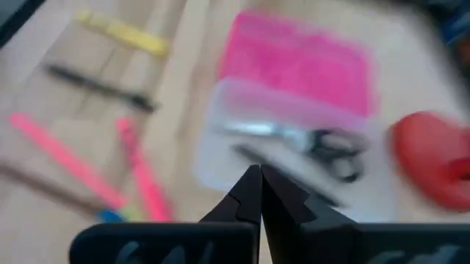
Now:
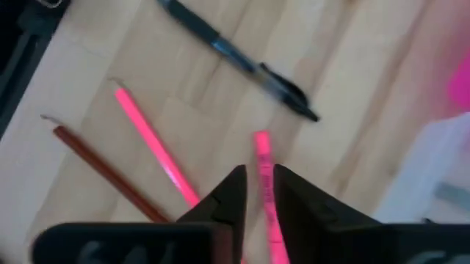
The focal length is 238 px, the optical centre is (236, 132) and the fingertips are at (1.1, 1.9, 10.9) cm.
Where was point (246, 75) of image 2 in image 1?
[108, 94]
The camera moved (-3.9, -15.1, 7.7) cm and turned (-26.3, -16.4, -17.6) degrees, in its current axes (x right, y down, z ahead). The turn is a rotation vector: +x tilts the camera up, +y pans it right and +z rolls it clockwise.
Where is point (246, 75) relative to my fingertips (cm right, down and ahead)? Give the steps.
Match in image 1: (108, 94)
Lens distortion: small
Corrected for the turn = (108, 94) rotated by (26.3, 16.4, 17.6) degrees = (204, -58)
Disparity in y = -58 - 75 = -133 px
Pixels from centre = -58 - 132 = -190 px
Depth = (focal length * move down - pixels from centre * move ahead) / disparity = (238 * (-15.1) - (-190) * 7.7) / (-133) = (-3593.8 - (-1463)) / (-133) = -2130.8 / (-133) = 16.0 cm
Right of the camera = (x - centre x) * depth / focal length = (246 - 236) * 16.0 / 238 = 0.7 cm
Down from the camera = (y - centre y) * depth / focal length = (75 - 132) * 16.0 / 238 = -3.8 cm
Offset = (right, down, depth) - fingertips = (0.7, -3.8, 16.0) - (1.1, 1.9, 10.9) = (-0.4, -5.7, 5.1) cm
Between the fingers? no
